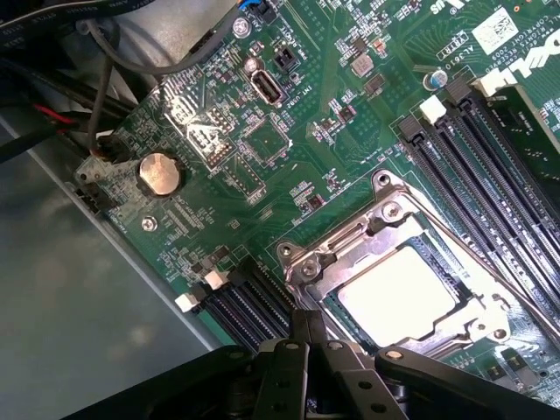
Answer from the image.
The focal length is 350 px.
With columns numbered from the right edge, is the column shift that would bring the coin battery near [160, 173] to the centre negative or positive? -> negative
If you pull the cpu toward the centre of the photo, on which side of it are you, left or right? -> left
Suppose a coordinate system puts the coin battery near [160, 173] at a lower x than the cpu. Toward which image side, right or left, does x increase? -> right
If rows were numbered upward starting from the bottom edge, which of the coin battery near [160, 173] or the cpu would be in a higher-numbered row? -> the coin battery
